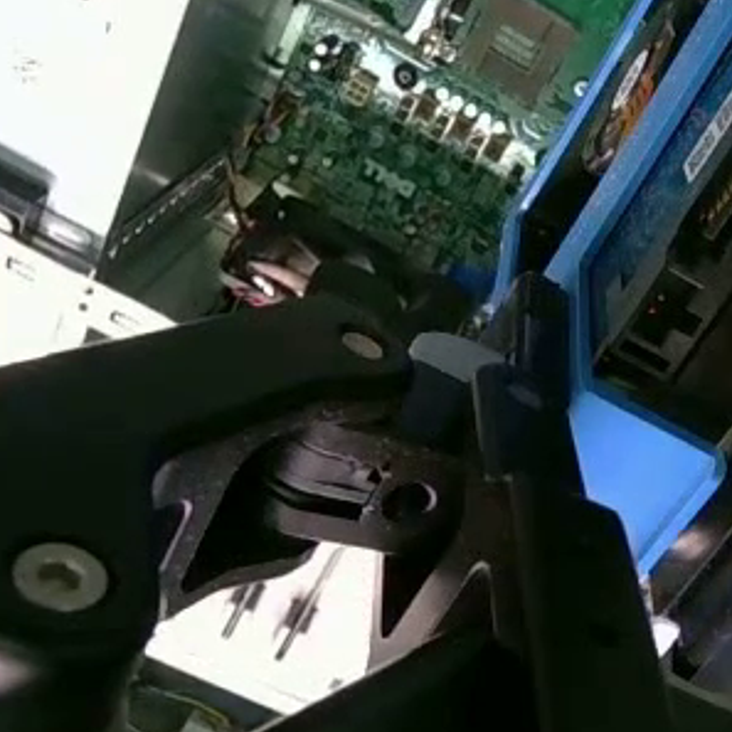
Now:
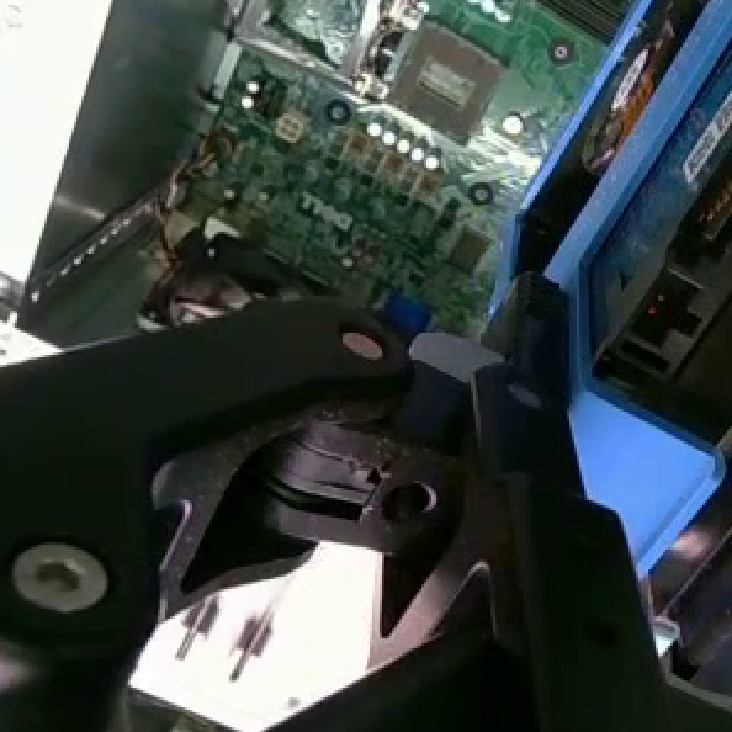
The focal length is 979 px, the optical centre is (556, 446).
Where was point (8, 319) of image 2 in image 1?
[88, 273]
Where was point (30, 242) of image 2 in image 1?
[112, 198]
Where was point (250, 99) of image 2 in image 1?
[317, 62]
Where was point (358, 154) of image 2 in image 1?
[424, 118]
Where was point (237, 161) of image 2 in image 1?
[301, 126]
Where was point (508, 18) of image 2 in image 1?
out of view
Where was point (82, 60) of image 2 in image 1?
[175, 5]
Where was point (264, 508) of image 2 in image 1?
on the gripper
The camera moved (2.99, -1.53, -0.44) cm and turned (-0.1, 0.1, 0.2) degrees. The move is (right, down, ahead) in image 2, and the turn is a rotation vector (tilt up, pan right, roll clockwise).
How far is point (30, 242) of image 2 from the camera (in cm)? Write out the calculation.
Same point in image 1: (112, 198)
Lens distortion: small
With the camera's turn undone = (112, 198) rotated by (0.1, -0.1, -0.2) degrees = (109, 198)
Disparity in x = 109 − 30 = 79 px
Pixels from centre = 109 − 556 = -447 px
Depth = (focal length × move right − pixels from centre × move ahead) ÷ disparity = (979 × 2.99 − (-447) × (-0.44)) ÷ 79 = (2927.21 − 196.68) ÷ 79 = 2730.53 ÷ 79 = 34.6 cm
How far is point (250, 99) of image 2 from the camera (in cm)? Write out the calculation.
Same point in image 1: (317, 62)
Lens distortion: small
With the camera's turn undone = (317, 62) rotated by (0.1, -0.1, -0.2) degrees = (314, 61)
Disparity in x = 314 − 250 = 64 px
Pixels from centre = 314 − 556 = -242 px
Depth = (focal length × move right − pixels from centre × move ahead) ÷ disparity = (979 × 2.99 − (-242) × (-0.44)) ÷ 64 = (2927.21 − 106.48) ÷ 64 = 2820.73 ÷ 64 = 44.1 cm
